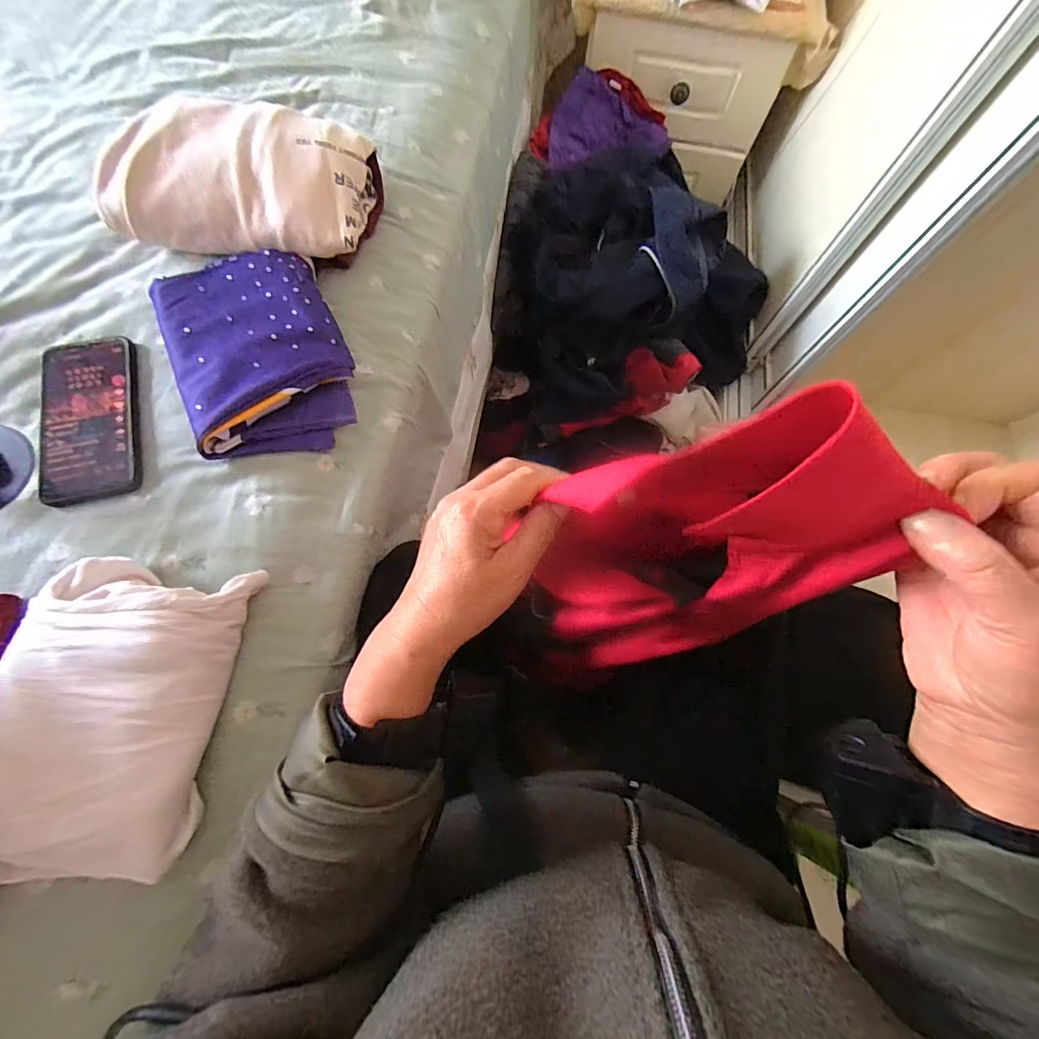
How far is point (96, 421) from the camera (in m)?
0.396
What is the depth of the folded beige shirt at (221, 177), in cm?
45.5
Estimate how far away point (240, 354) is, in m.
0.401
